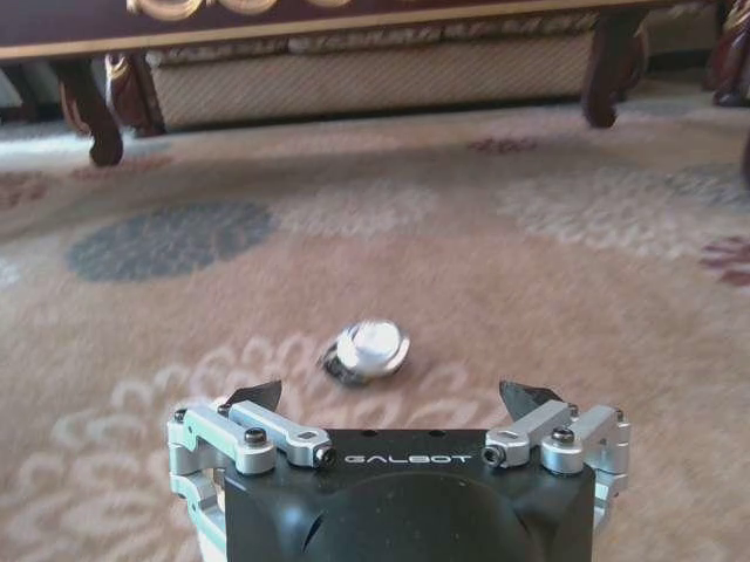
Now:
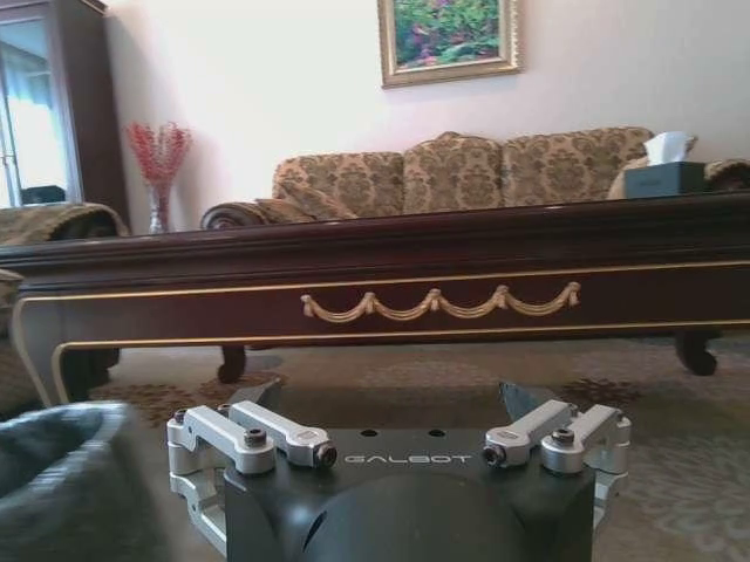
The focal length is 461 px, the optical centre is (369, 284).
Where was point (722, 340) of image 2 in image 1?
[626, 103]
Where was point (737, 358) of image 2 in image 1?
[637, 115]
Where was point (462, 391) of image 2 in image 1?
[361, 154]
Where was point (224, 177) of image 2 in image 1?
out of view
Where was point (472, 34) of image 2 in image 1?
out of view
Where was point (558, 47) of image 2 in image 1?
out of view
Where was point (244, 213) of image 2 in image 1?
out of view
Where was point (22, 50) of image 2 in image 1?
out of view
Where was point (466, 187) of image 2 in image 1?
out of view
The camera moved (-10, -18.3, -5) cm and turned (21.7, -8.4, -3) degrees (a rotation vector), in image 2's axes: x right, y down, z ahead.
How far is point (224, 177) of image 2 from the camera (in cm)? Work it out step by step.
Same point in image 1: out of view, so can't triangulate
Depth by eye ≈ 298.8 cm
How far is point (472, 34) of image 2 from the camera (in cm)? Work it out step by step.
Same point in image 1: out of view, so can't triangulate
Depth by eye ≈ 263.8 cm
